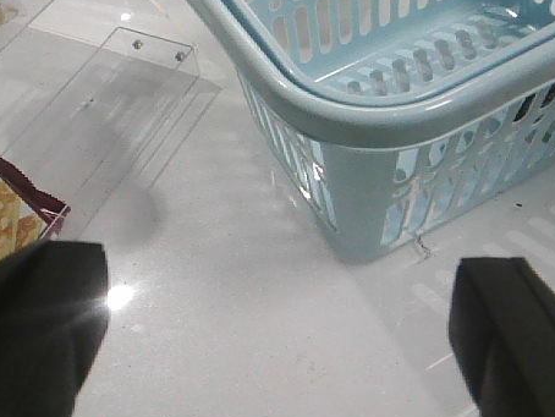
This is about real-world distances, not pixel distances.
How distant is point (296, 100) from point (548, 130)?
0.667 feet

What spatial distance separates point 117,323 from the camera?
1.333 ft

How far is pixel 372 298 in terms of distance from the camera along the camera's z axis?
39.5 cm

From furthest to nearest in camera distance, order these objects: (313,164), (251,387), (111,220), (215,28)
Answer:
(111,220) > (251,387) > (313,164) > (215,28)

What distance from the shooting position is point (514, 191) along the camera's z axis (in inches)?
16.73

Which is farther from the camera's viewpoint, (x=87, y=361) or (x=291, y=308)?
(x=291, y=308)

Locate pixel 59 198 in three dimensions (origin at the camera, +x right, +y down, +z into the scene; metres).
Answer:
(-0.167, -0.008, 0.466)

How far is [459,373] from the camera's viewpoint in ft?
1.196

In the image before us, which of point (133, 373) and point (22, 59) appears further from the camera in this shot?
point (22, 59)

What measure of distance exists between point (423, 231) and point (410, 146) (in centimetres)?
16.9

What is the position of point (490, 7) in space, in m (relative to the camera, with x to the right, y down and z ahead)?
(0.189, -0.177, 0.517)

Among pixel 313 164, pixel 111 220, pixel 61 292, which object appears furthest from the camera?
pixel 111 220

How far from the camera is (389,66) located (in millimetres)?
494

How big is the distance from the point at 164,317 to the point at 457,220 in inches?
8.25

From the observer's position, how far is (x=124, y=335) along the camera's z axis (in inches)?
15.78

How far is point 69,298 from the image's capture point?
0.096m

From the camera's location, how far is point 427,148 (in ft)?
0.985

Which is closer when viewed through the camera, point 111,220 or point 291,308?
point 291,308

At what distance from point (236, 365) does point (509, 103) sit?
22.8 centimetres

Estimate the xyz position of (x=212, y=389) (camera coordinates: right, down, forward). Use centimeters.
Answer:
(-3.9, 10.8, 37.6)

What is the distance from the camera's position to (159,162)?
1.558ft

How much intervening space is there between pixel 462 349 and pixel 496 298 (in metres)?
0.014

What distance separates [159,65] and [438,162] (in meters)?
0.306
